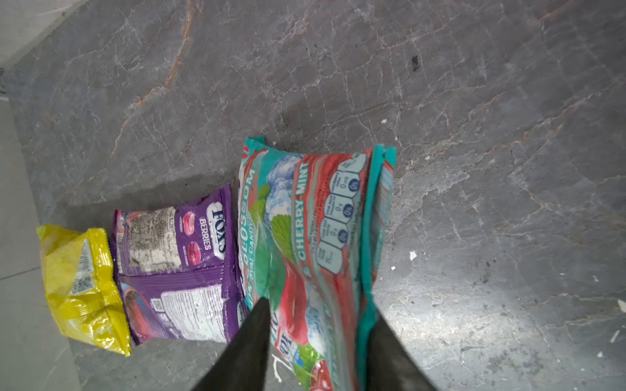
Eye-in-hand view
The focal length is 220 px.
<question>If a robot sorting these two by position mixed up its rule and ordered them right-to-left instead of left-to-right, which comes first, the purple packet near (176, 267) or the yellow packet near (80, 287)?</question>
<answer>The purple packet</answer>
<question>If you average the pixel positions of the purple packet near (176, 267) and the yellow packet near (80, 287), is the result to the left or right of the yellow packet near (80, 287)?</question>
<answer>Right</answer>
